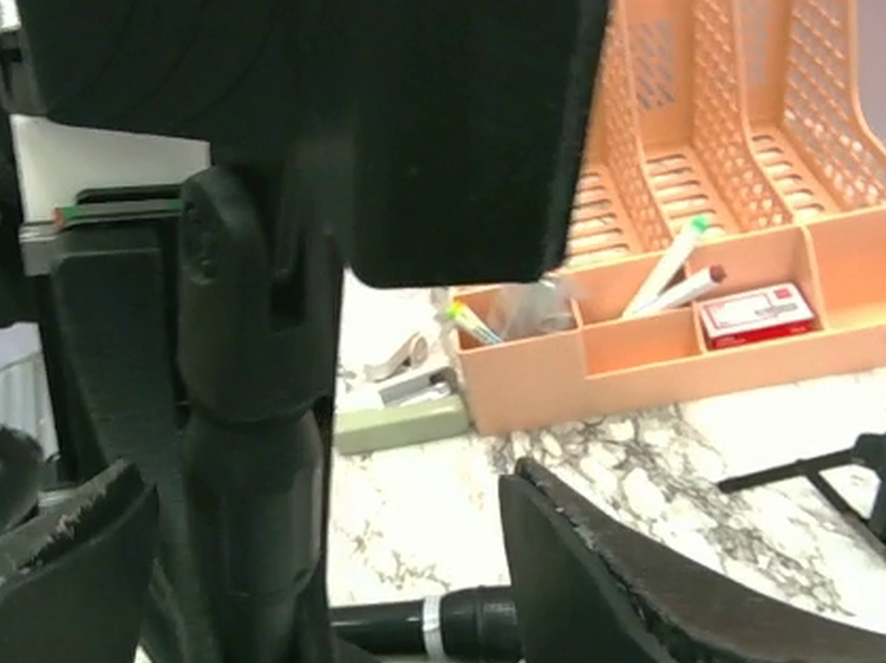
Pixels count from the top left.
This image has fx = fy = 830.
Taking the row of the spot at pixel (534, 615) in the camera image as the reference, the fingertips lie above it.
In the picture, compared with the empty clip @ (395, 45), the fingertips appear lower.
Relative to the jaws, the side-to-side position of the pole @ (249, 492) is 12 millimeters left.
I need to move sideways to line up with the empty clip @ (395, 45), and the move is 9 millimeters right.
